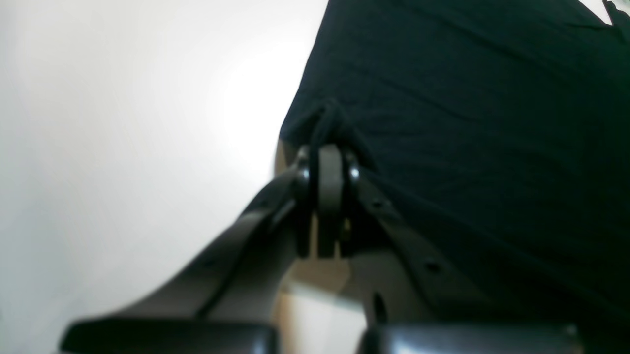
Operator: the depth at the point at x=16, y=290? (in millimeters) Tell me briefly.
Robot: Somewhere near 155 millimeters.
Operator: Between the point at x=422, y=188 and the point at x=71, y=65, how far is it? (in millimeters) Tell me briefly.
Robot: Around 284 millimeters, point to point.
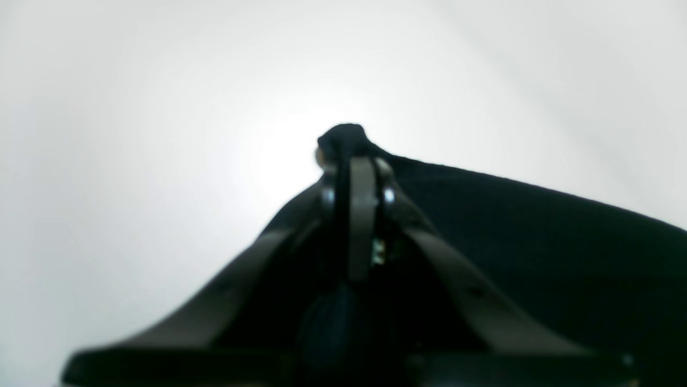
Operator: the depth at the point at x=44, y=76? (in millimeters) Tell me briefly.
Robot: Somewhere near 128 millimeters.
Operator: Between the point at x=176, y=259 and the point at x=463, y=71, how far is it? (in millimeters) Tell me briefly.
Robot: Around 175 millimeters, point to point.
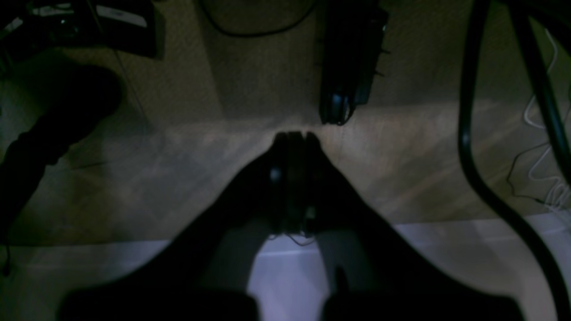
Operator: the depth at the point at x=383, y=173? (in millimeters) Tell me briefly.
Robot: Somewhere near 911 millimeters.
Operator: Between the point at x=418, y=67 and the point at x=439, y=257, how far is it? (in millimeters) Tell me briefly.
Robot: Around 918 millimeters, point to point.
